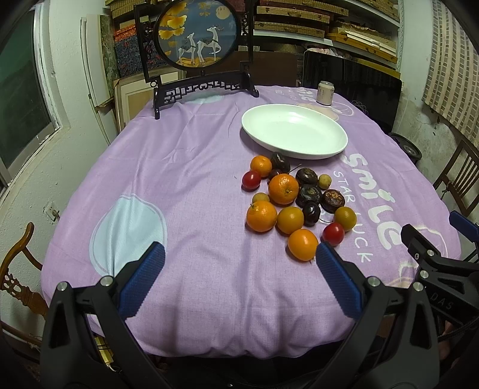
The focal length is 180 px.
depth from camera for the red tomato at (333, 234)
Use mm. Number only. 209
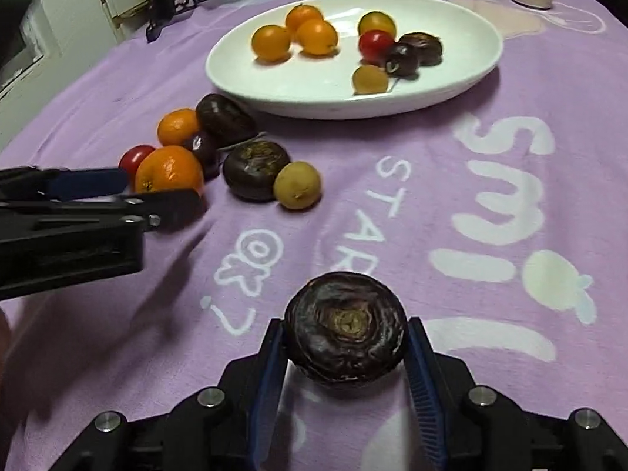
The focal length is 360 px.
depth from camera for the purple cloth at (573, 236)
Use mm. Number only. 163
